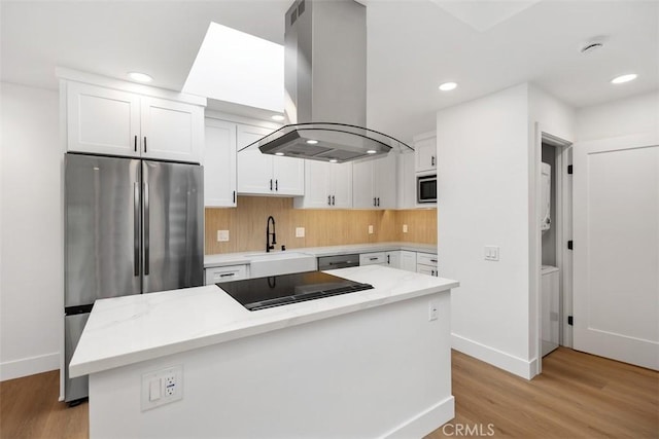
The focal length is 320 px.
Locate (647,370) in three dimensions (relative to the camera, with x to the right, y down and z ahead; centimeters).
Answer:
(280, 133, 278)

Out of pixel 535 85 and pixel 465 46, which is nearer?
pixel 465 46

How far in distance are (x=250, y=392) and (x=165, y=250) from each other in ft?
5.37

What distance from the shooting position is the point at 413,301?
190 centimetres

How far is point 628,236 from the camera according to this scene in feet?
9.55

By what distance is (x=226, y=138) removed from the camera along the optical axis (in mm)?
3281

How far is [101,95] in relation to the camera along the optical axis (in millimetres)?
2400

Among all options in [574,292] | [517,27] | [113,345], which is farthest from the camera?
[574,292]

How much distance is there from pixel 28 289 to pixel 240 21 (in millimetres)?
2889

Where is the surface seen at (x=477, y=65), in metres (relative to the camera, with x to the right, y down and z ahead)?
(1.09, -1.14, 2.33)

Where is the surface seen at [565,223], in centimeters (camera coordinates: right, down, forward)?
(248, 4, 331)

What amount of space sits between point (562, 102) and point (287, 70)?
2.83 m

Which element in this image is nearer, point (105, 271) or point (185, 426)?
point (185, 426)

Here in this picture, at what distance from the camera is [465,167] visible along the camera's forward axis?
309cm

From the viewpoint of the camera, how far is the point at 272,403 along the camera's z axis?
4.60 ft

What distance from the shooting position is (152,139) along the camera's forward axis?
2594 mm

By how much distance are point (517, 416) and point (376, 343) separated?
1274 millimetres

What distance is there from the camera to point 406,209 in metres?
4.80

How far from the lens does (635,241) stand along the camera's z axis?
287cm

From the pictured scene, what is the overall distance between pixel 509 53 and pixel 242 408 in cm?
266

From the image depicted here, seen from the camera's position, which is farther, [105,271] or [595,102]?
[595,102]

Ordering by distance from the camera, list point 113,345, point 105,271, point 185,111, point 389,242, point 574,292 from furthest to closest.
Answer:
point 389,242 > point 574,292 > point 185,111 > point 105,271 > point 113,345

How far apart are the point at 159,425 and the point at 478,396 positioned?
7.25ft
